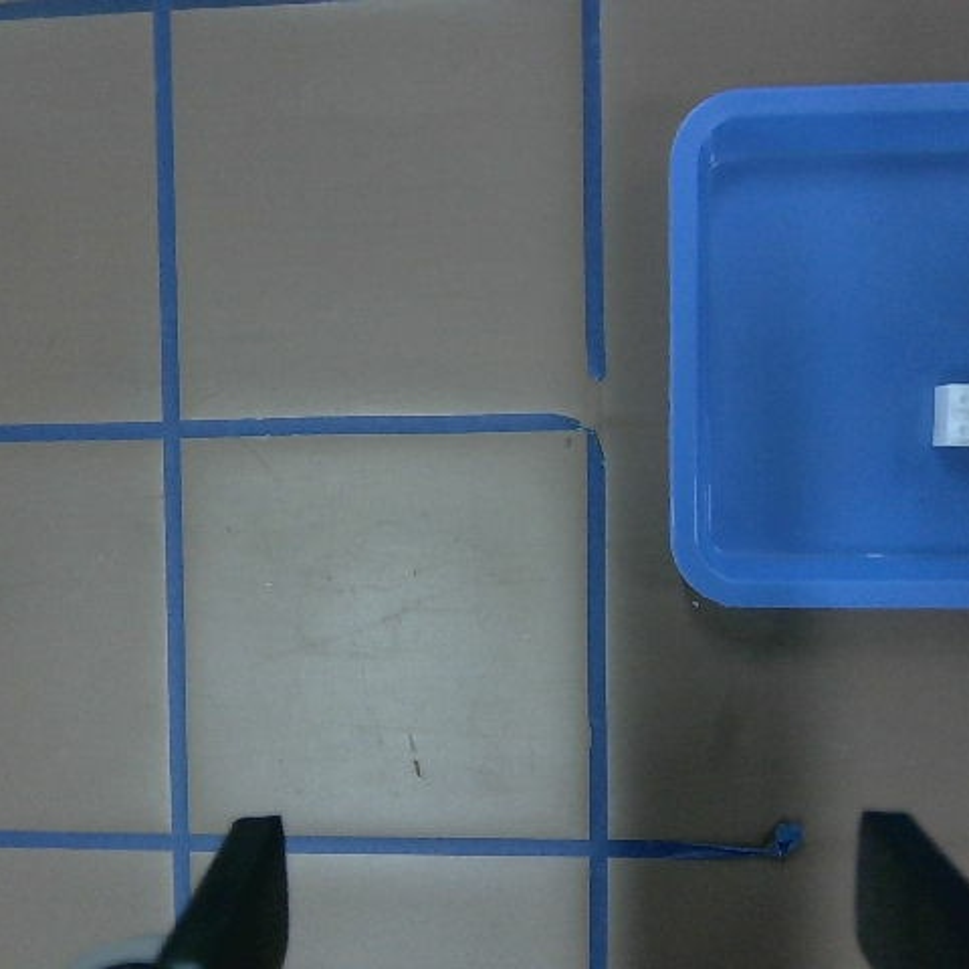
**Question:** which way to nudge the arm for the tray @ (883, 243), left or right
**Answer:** right

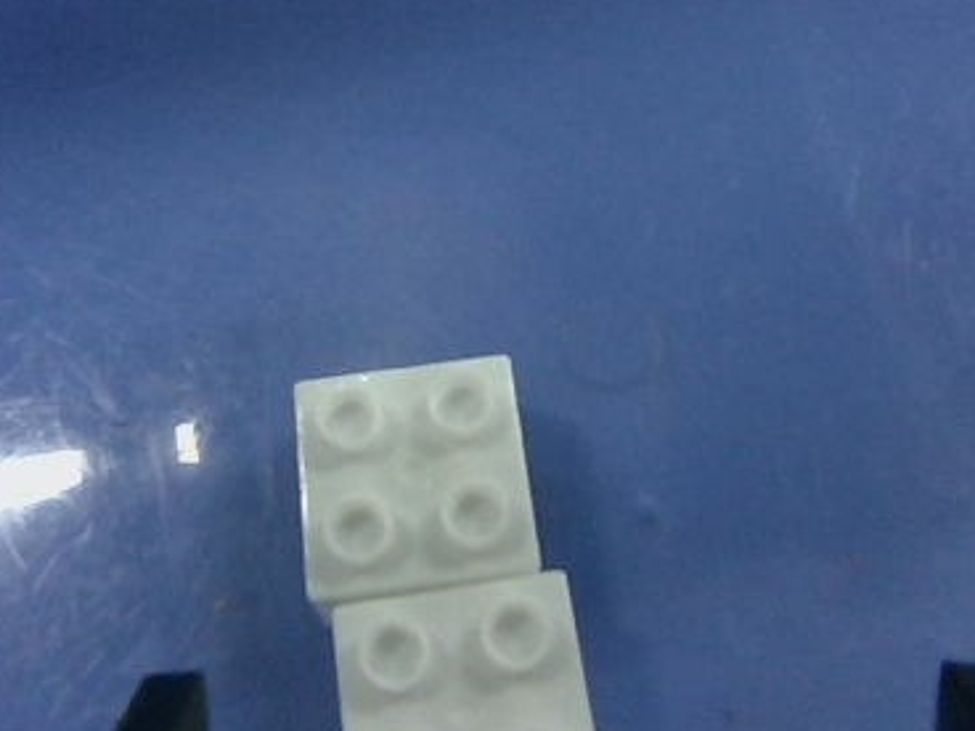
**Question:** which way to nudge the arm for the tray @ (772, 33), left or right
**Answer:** right

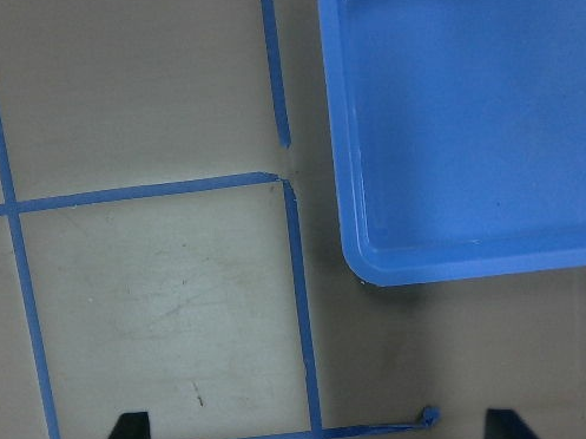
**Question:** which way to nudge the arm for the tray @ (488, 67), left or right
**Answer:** right

